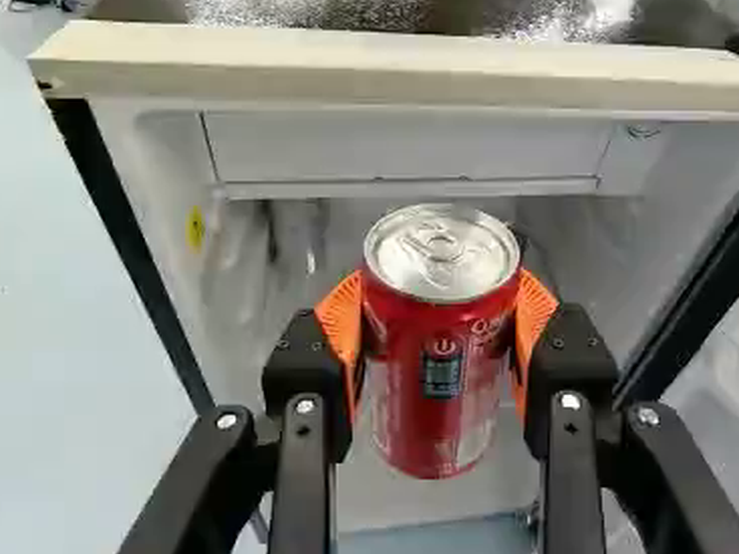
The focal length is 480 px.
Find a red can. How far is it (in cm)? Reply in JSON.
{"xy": [444, 260], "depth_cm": 15.9}
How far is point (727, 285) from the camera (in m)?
0.371
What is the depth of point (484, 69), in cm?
26.3
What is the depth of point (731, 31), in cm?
35.7
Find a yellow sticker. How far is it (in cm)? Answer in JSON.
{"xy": [198, 218], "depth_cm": 35.2}
